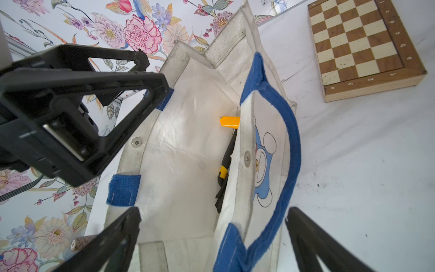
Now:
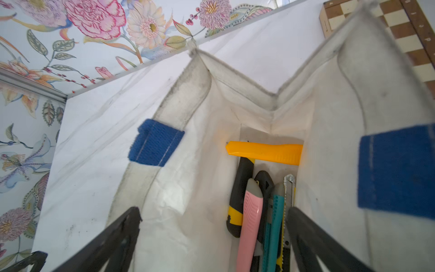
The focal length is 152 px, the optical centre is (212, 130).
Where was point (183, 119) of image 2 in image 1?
[172, 81]
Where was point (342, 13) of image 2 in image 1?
[322, 11]
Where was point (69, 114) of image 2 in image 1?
[122, 111]
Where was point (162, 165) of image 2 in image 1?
[161, 109]
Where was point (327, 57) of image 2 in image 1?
[238, 35]
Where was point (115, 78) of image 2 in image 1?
hidden
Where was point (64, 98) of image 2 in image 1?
[121, 100]
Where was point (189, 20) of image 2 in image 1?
[206, 33]
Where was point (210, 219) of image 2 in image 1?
[200, 167]
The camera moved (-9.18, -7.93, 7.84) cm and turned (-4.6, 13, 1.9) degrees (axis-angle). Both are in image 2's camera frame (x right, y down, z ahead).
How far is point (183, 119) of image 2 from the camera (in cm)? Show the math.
Match in image 1: (172, 81)
Lens distortion: small
Without the rotation = (172, 81) rotated by (4.6, -13, -1.9) degrees = (128, 64)
Disparity in x = 128 - 183 = -55 px
Pixels from centre = 128 - 212 = -84 px
Depth = (focal length × move right - pixels from centre × move ahead) / disparity = (152 × (-9.18) - (-84) × 7.84) / (-55) = (-1395.36 - (-658.56)) / (-55) = -736.8 / (-55) = 13.4 cm
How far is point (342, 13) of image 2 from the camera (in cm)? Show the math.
Match in image 1: (322, 11)
Lens distortion: small, but non-square pixels can throw off triangulation
Depth ≈ 29.2 cm
